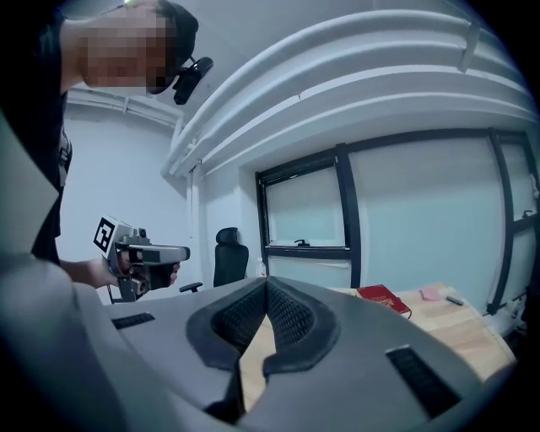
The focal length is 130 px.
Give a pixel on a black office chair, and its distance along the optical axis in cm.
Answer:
[229,254], 119.2 cm

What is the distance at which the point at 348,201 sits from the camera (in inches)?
36.00

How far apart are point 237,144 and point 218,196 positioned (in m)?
0.63

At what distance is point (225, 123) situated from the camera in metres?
0.87

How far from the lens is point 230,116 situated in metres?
0.81

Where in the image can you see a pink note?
(431, 294)

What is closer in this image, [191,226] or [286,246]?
[286,246]

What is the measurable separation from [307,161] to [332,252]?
2.837 ft

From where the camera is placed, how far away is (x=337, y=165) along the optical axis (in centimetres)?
98.9

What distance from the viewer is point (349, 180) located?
90.3cm

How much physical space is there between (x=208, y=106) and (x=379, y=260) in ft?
5.73

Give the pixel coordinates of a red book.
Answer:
(383, 296)

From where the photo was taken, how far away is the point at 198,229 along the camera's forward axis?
4.763ft

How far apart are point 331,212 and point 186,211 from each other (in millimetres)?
1868

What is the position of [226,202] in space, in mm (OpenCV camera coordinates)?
(-462, -128, 1365)

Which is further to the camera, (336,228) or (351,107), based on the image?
(336,228)

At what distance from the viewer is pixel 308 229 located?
119.6 cm

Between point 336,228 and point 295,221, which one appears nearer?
point 336,228

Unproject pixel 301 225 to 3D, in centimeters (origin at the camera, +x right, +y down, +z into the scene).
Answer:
(33.1, 12.0, 123.6)

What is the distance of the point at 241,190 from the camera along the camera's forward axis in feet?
4.19
